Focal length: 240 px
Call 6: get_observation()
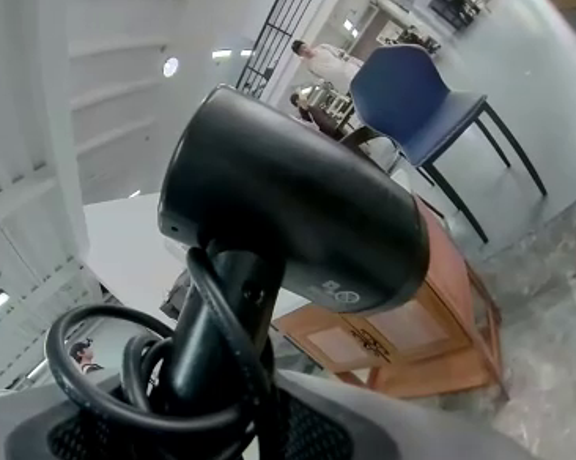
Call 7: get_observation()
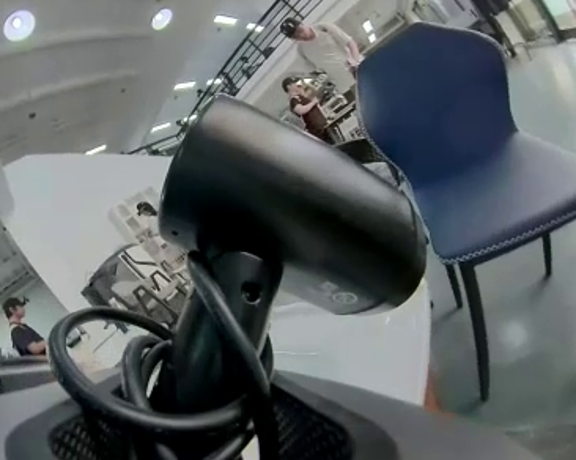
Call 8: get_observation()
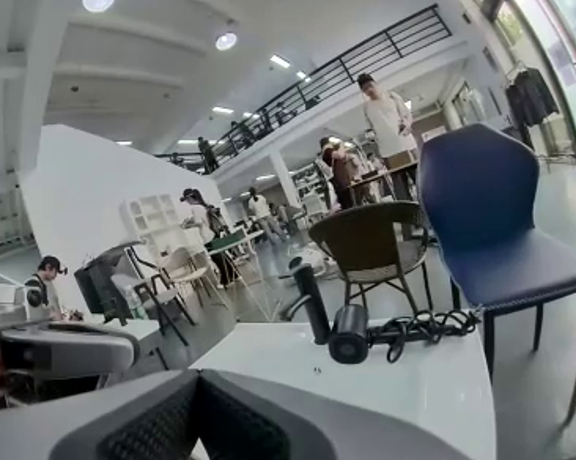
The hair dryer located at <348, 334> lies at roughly 41 cm from the camera.
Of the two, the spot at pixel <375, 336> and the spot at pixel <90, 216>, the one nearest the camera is the spot at pixel <375, 336>.
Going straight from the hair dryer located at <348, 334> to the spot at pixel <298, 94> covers 723 cm.
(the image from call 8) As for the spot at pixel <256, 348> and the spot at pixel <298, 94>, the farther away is the spot at pixel <298, 94>.
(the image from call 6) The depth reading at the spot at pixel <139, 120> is 601 cm.
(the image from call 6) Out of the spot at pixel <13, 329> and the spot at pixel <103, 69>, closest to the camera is the spot at pixel <13, 329>.
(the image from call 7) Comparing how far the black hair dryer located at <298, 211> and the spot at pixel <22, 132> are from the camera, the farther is the spot at pixel <22, 132>.
